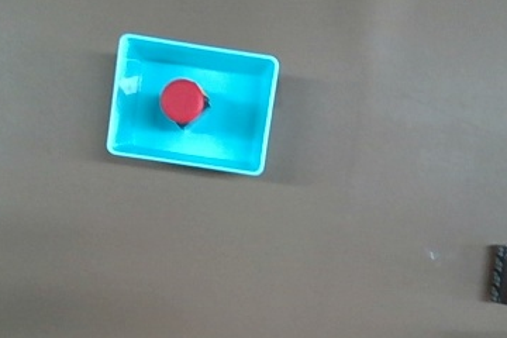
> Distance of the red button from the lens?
19.1 inches
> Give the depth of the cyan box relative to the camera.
22.2 inches
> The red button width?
1.5 inches
